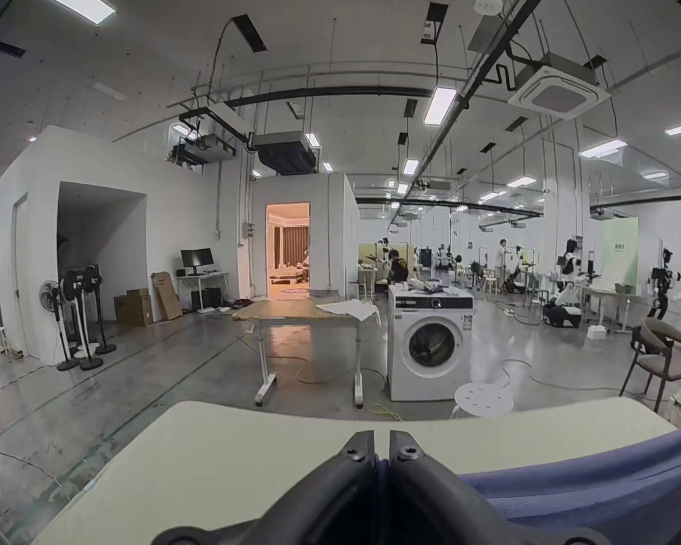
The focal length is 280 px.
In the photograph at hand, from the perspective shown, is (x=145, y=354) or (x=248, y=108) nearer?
(x=145, y=354)

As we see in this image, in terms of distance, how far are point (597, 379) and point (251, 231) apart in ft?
23.848

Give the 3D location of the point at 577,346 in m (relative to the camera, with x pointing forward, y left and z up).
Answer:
(2.861, -3.281, -0.936)

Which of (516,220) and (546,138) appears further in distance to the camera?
(516,220)

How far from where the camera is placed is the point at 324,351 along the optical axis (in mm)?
3220

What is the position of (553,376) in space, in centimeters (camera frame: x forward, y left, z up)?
(211.1, -210.7, -99.1)

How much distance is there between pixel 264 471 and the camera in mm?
625

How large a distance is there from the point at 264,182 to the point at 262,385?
5.890m

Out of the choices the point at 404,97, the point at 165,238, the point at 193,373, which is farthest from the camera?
the point at 404,97

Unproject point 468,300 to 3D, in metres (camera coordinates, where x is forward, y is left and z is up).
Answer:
(1.885, -0.922, -0.186)

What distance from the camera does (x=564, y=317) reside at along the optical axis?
3.726 m

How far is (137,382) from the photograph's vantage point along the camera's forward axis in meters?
2.249

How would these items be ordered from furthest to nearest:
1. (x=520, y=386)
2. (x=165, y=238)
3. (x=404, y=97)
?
(x=404, y=97), (x=165, y=238), (x=520, y=386)

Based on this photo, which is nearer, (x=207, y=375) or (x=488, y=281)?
(x=207, y=375)

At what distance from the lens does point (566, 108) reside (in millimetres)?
2530

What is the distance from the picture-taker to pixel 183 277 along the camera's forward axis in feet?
17.391

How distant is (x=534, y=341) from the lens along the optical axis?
318.9cm

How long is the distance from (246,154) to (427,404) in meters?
6.704

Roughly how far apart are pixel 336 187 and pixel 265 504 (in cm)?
690.7

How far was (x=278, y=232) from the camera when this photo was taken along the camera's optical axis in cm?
741.9

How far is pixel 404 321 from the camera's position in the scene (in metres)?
1.930

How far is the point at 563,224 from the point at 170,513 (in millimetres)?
7994

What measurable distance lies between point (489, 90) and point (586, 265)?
5.060 metres
